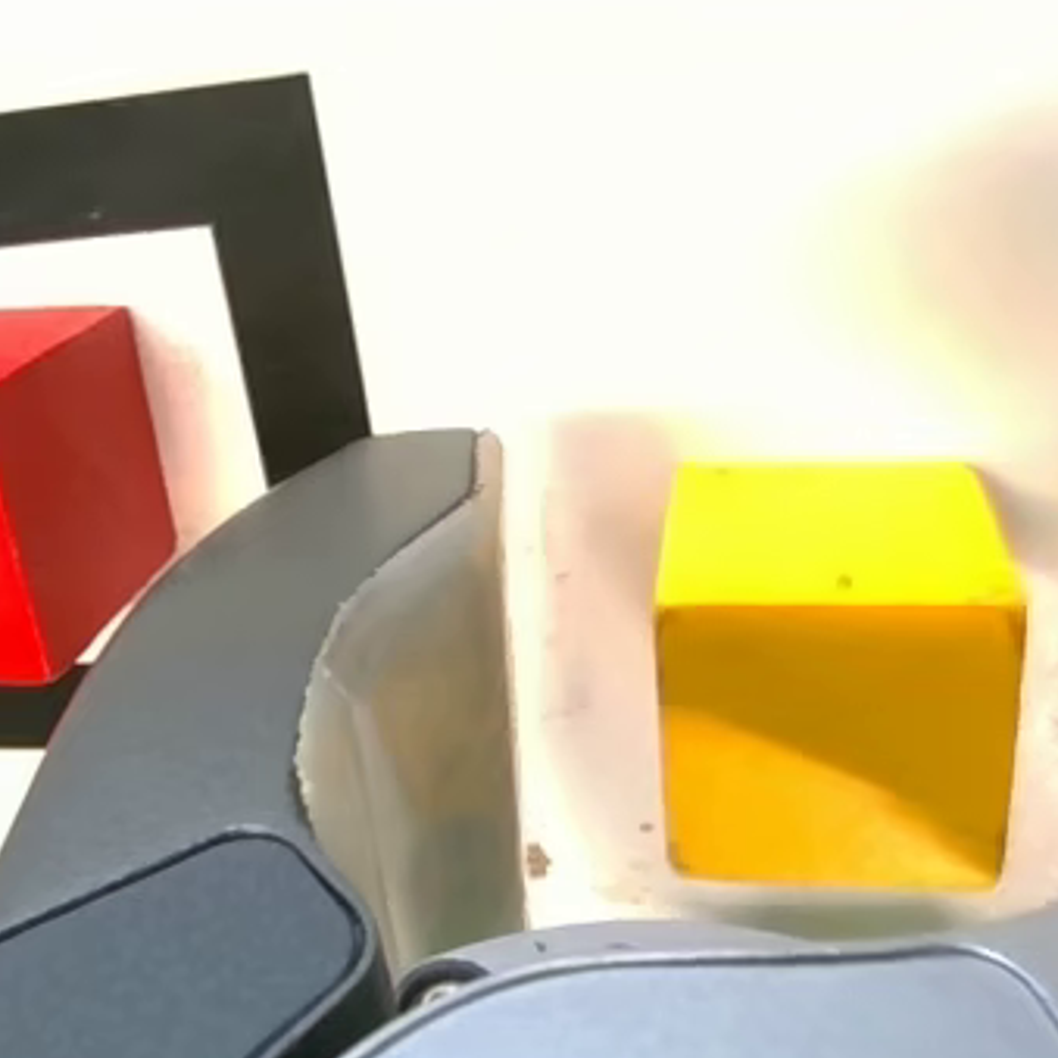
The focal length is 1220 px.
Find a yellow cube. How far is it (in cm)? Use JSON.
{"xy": [841, 603], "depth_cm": 13.0}
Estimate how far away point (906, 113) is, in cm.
14.7
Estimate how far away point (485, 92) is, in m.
0.155
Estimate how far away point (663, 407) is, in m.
0.169
